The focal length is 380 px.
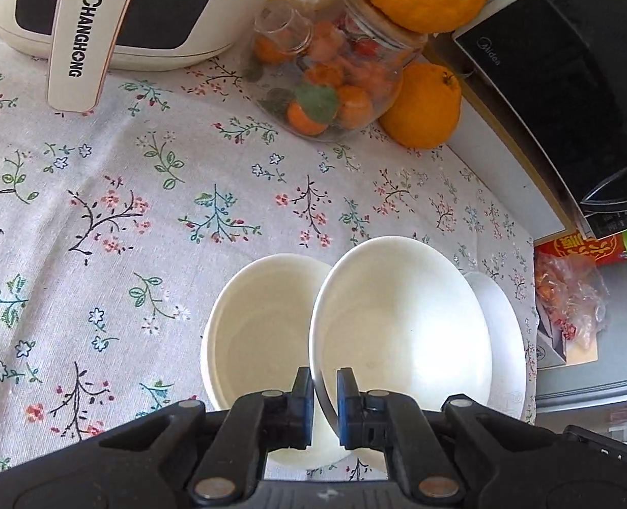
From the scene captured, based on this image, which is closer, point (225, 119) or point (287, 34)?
point (287, 34)

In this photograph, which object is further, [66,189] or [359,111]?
[359,111]

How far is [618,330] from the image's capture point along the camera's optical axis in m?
0.71

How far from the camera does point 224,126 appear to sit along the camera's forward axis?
263mm

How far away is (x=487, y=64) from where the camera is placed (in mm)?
354

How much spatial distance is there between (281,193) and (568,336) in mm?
836

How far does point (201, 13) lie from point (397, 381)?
0.25 meters

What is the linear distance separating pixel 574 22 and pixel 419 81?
0.640 ft

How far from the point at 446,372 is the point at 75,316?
0.20 metres

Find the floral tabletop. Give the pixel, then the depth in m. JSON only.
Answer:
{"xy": [75, 208], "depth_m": 0.187}

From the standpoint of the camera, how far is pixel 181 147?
243 millimetres

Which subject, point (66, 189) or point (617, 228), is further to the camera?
point (617, 228)

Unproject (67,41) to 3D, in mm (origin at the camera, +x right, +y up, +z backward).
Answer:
(-117, 105, -130)

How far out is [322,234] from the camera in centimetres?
29.3

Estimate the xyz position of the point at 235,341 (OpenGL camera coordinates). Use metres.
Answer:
(-0.044, -0.049, -0.208)

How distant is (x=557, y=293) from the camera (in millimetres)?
702

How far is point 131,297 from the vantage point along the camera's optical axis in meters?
0.19

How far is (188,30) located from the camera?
211 mm

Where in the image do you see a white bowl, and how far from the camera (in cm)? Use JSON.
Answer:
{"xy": [401, 320], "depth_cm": 18.9}
